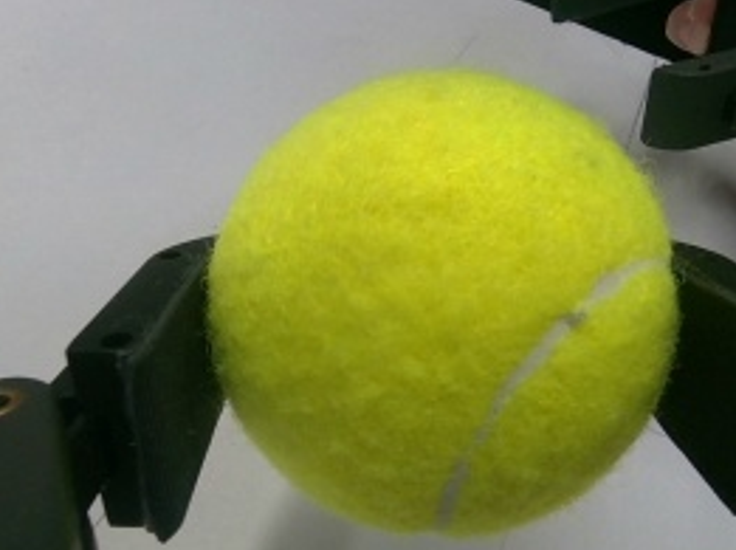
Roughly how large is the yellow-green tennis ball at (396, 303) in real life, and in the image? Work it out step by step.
Actual size ≈ 5.3 cm
Opposite edges: (212, 303), (675, 303)
Size in pixels = 675 − 212 = 463 px
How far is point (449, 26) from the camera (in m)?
0.325
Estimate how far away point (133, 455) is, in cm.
7.1
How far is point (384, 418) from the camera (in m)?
0.061
